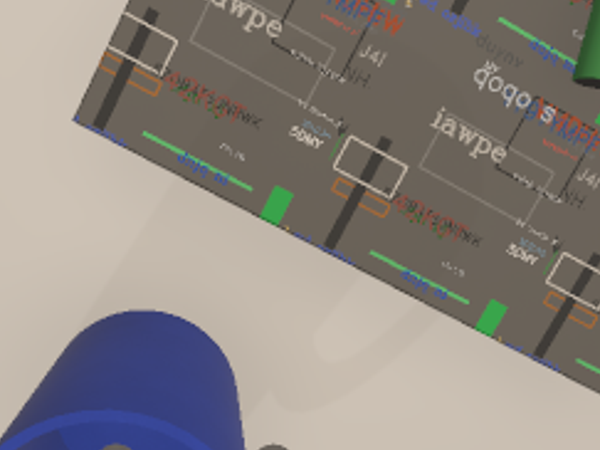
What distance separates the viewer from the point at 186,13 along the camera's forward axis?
7.61 inches

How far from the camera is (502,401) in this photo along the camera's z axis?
0.958 ft

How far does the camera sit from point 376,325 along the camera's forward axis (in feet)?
0.922

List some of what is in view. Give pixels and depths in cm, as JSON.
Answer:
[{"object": "box", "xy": [445, 50], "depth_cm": 20.4}]

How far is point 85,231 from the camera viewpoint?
261mm

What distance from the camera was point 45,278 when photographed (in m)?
0.261

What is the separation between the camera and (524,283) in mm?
215

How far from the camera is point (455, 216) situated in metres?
0.210
